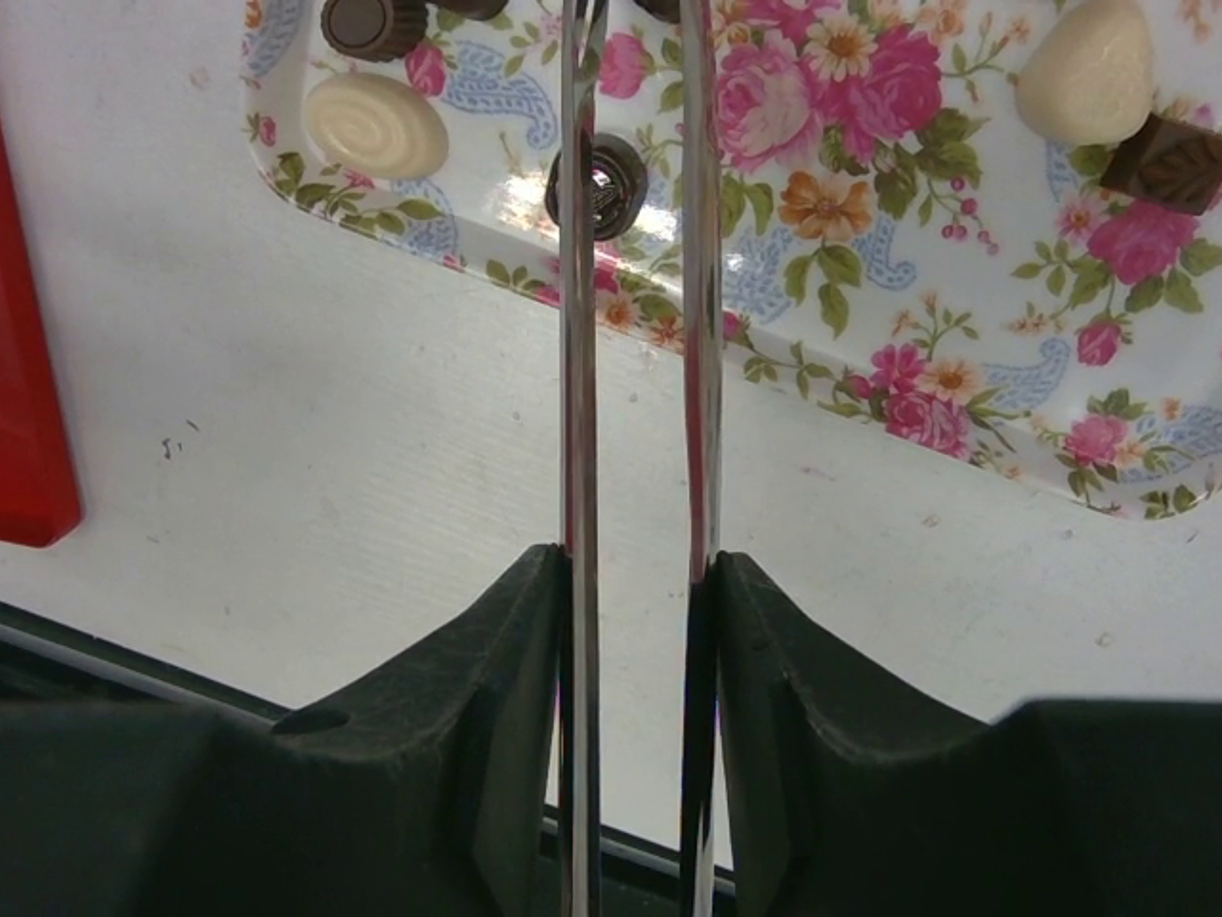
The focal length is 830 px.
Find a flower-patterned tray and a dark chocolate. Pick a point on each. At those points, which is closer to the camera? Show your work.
Flower-patterned tray: at (1066, 333), depth ≈ 23.6 cm
Dark chocolate: at (1173, 161), depth ≈ 19.9 cm
Depths: 19.9 < 23.6
Answer: dark chocolate
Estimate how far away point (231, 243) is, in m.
0.259
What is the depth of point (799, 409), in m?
0.261
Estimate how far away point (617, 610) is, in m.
0.306
